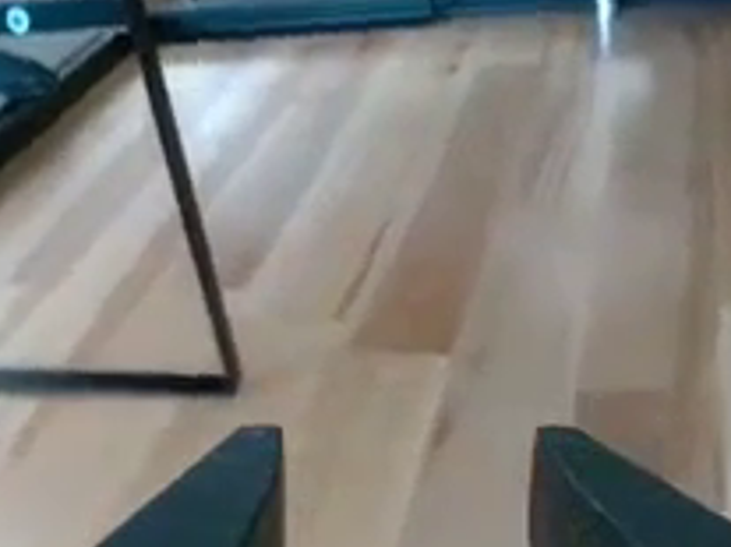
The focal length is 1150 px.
[INFO] closest to lens, pixel column 68, row 499 or pixel column 15, row 86: Pixel column 68, row 499.
[INFO] dist pixel column 489, row 368 to pixel column 443, row 171: 0.166 m.
[INFO] range to pixel column 672, row 449: 0.342 m.
[INFO] which farther pixel column 489, row 368 or pixel column 443, row 171: Pixel column 443, row 171.
[INFO] pixel column 672, row 449–pixel column 68, row 499 distance: 0.188 m.
